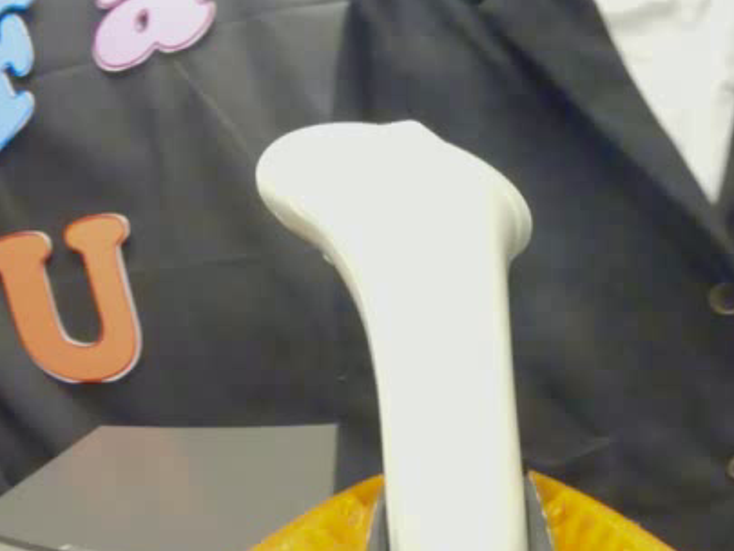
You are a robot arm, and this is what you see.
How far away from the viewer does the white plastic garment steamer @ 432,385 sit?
121 millimetres.

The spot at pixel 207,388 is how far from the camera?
826 millimetres.

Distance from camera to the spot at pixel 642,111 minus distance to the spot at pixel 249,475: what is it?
-263 millimetres.

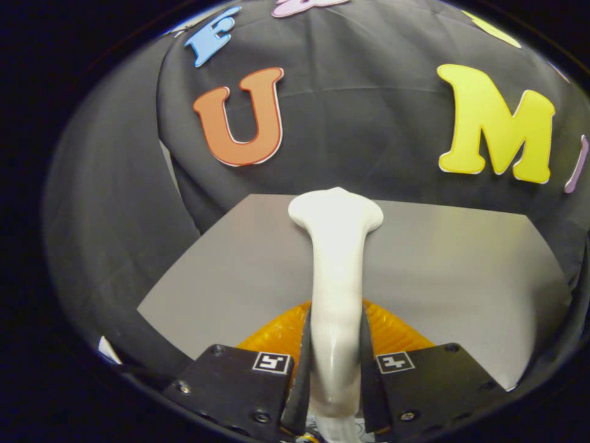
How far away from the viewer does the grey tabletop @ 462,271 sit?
115 millimetres.

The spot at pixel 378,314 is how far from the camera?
107 millimetres.

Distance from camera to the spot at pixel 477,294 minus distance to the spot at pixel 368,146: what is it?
-255 millimetres.

